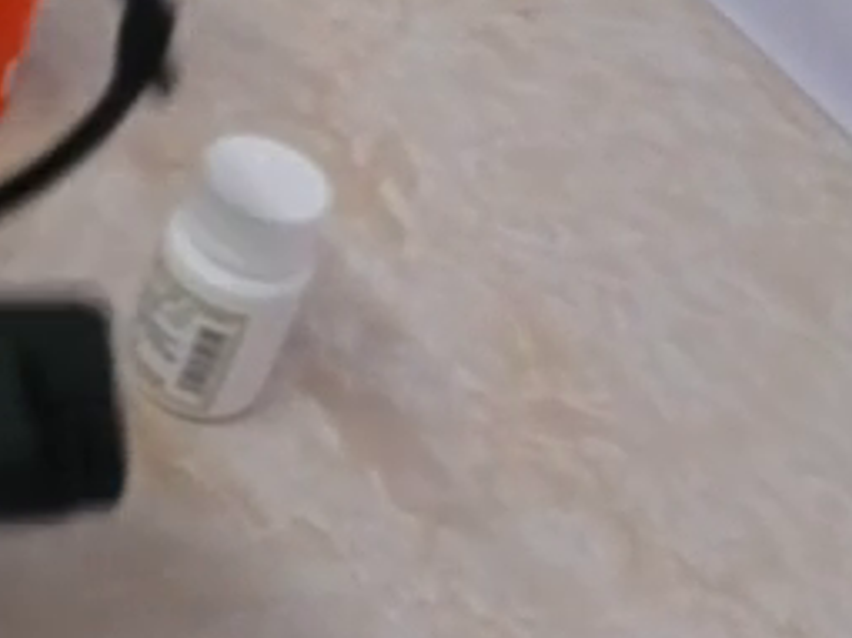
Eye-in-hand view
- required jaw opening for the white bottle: 3 cm
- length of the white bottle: 6 cm
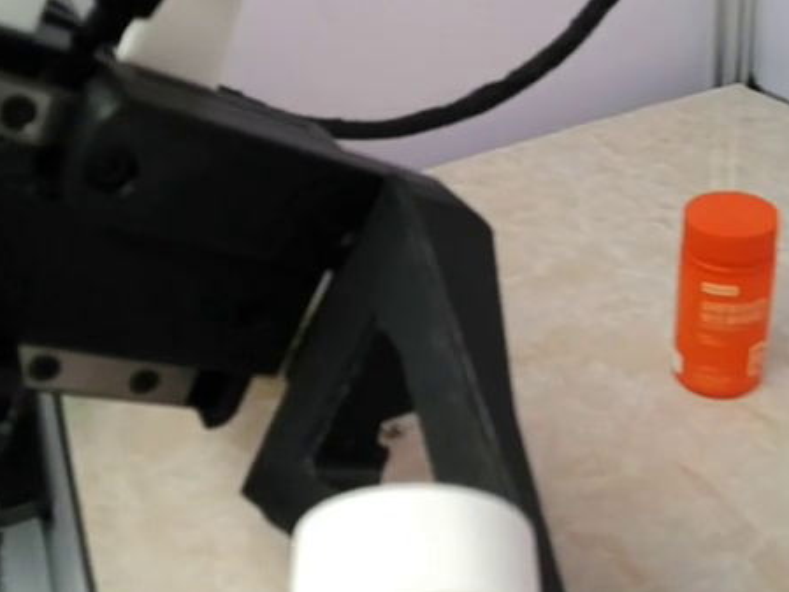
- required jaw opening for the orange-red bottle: 5 cm
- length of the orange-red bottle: 12 cm
